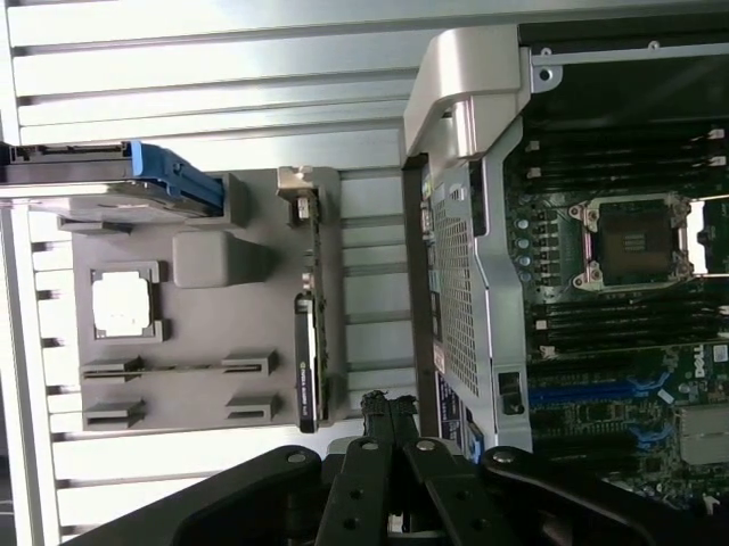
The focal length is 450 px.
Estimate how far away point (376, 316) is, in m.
0.373
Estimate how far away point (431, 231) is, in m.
0.329
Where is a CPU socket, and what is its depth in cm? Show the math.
Pixel: (633, 233)
Opposite edges: (584, 245), (687, 240)
Size in pixels = √((687 - 584)² + (245 - 240)²) = 103 px
True size ≈ 8.2 cm
Distance from the camera = focal length · true size / size in pixels = 450 · 8.2 / 103 = 35.8 cm
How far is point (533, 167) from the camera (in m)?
0.342
